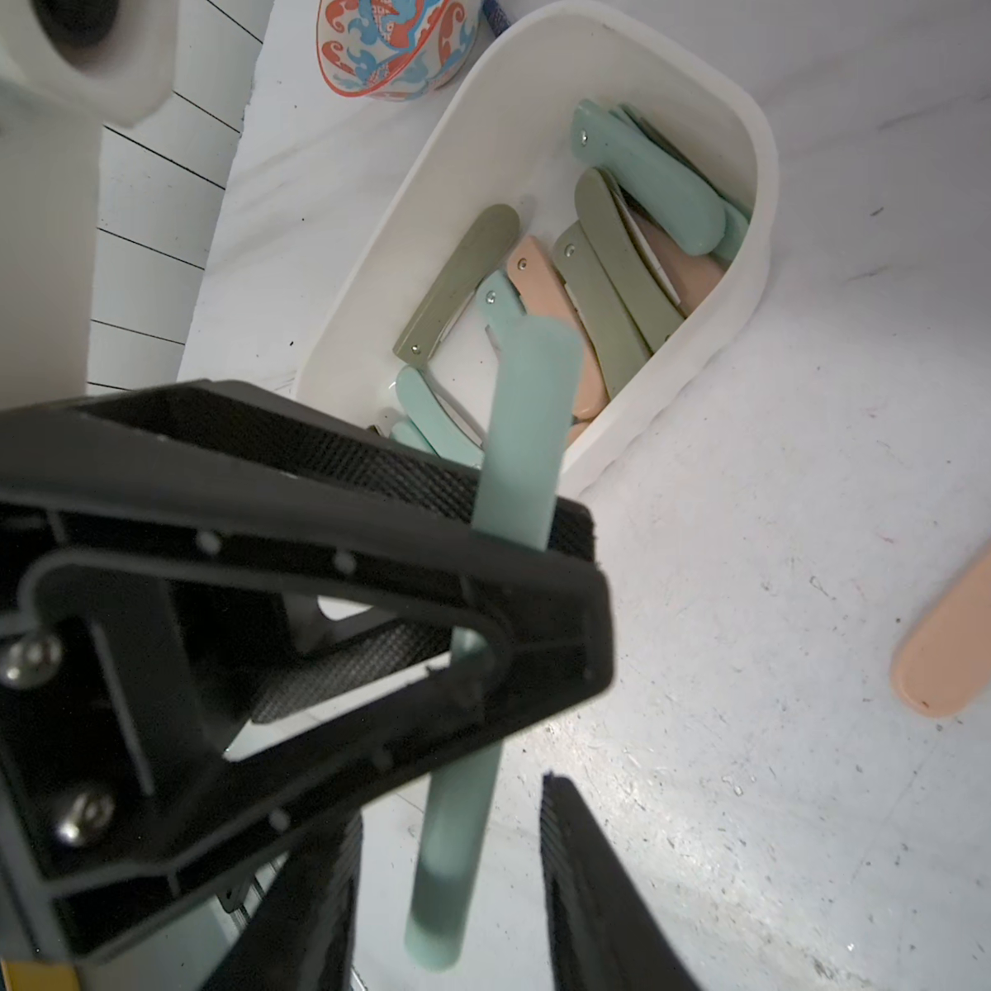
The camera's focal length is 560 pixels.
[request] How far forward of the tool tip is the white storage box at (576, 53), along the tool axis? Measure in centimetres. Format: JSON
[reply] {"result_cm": 24.0}
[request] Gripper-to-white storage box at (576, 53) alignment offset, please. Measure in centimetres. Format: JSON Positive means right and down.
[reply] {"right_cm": 5.6, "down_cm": -14.2}
